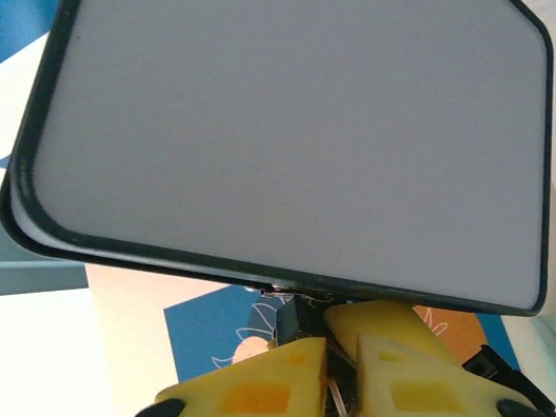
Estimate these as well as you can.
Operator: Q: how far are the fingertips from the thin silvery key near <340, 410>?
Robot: About 16 millimetres straight-line.
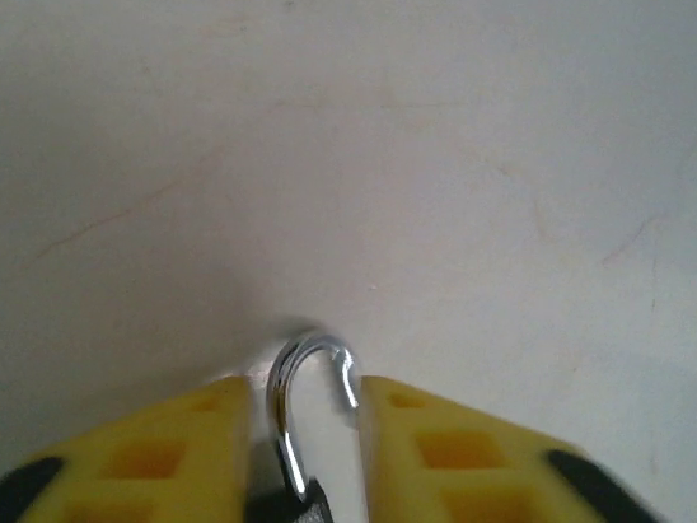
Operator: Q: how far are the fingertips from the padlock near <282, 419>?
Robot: About 17 millimetres straight-line.
